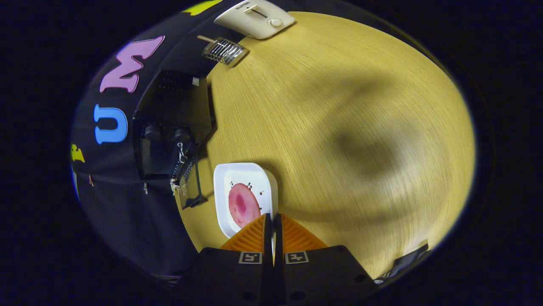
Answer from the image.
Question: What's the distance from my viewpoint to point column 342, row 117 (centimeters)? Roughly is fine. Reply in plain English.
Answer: Along the camera's viewing axis, point column 342, row 117 is 14 cm out.

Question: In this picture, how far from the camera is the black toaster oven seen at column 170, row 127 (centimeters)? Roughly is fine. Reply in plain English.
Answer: In this image, the depth of the black toaster oven seen at column 170, row 127 is roughly 22 cm.

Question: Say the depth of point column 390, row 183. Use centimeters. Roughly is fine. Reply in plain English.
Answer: From the viewpoint of this photo, point column 390, row 183 is 10 cm away.

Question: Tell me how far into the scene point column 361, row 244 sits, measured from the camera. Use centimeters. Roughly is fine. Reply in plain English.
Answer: The scene depth at point column 361, row 244 is 11 cm.

